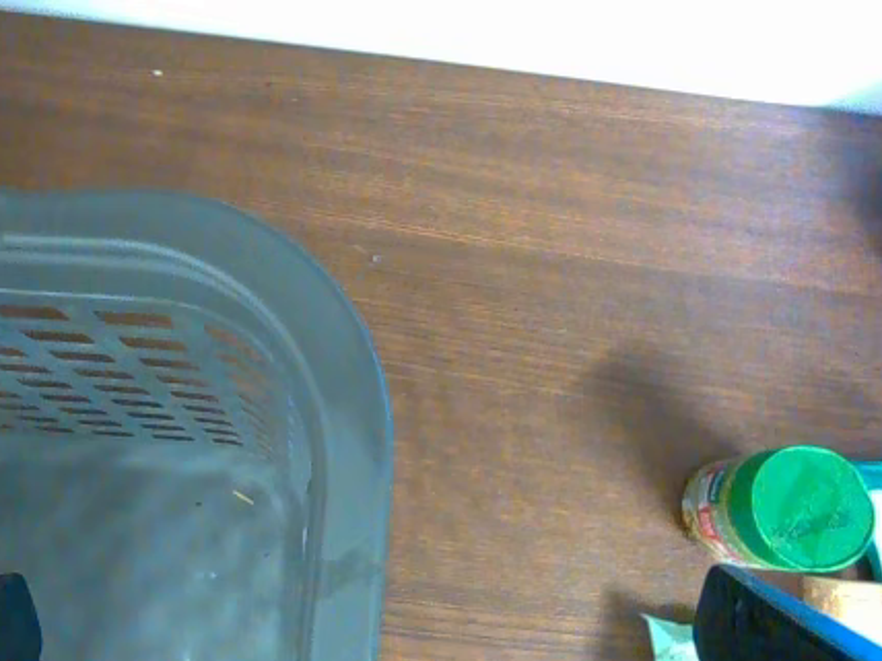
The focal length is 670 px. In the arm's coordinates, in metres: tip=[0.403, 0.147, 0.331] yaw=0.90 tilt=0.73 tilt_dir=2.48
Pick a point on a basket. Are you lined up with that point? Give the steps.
Basket: pixel (50, 390)
Going straight down, the gripper lands at: (367, 590)
Offset right in the image: about -0.149 m
Offset up in the image: about 0.080 m
Image right, in the arm's axes = (cos(yaw), sin(yaw)) = (cos(0.90), sin(0.90)) = (0.622, 0.783)
Image up, in the arm's axes = (-sin(yaw), cos(yaw)) = (-0.783, 0.622)
Move = offset right * image right + offset up * image up = -0.149 * (0.622, 0.783) + 0.080 * (-0.783, 0.622) = (-0.155, -0.067) m
New position = tip + move = (0.403, 0.147) + (-0.155, -0.067) = (0.248, 0.080) m
Distance to move = sqrt((-0.155)^2 + (-0.067)^2) = 0.169 m
Lined up (within 0.02 m)? 0.169 >= 0.02, so no
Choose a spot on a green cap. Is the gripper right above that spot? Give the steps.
Green cap: pixel (802, 503)
Going straight down, the gripper lands at: (367, 590)
Offset right in the image: about 0.231 m
Offset up in the image: about 0.036 m
Image right, in the arm's axes = (cos(yaw), sin(yaw)) = (cos(0.90), sin(0.90)) = (0.622, 0.783)
Image up, in the arm's axes = (-sin(yaw), cos(yaw)) = (-0.783, 0.622)
Move = offset right * image right + offset up * image up = 0.231 * (0.622, 0.783) + 0.036 * (-0.783, 0.622) = (0.115, 0.203) m
New position = tip + move = (0.403, 0.147) + (0.115, 0.203) = (0.518, 0.350) m
Distance to move = sqrt(0.115^2 + 0.203^2) = 0.233 m
Lined up (within 0.02 m)? 0.233 >= 0.02, so no
